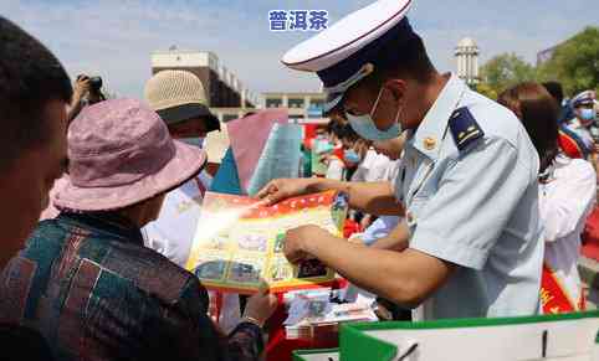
**distance camera the person wearing mask @ (188,130)
Reply in plain English.**
Maybe 314 centimetres.

**What is the depth value of the pink bucket hat @ (123,158)? Reply in plain English.**
About 206 centimetres from the camera.

**Between the informational leaflet @ (260,242) and the blue face mask @ (369,125), what's the distance? Reply in plain English.**
Best guess: 40 centimetres.

**Determine the distance from the pink bucket hat @ (123,158) to the brown hat @ (179,98). Reply in plain English.**
Close to 112 centimetres.

